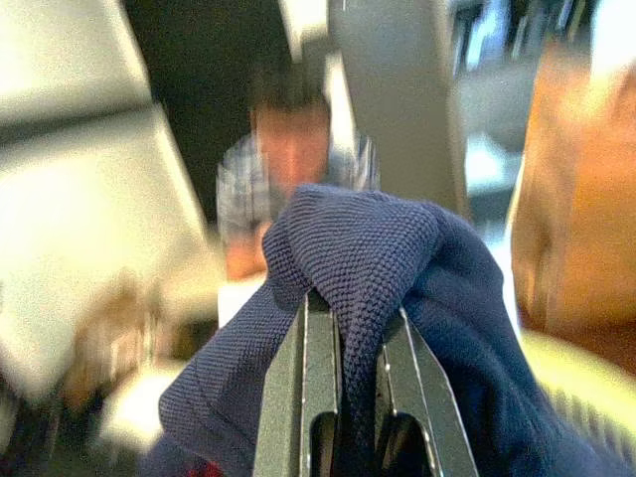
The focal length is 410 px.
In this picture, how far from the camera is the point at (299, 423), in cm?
6.6 cm from the camera.
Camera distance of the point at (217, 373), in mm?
Roughly 112 mm.
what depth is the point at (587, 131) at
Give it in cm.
It's roughly 38.5 cm from the lens.
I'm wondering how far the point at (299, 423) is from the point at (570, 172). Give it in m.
My estimate is 0.437 m.
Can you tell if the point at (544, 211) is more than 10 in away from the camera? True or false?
true
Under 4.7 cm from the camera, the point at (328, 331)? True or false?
false
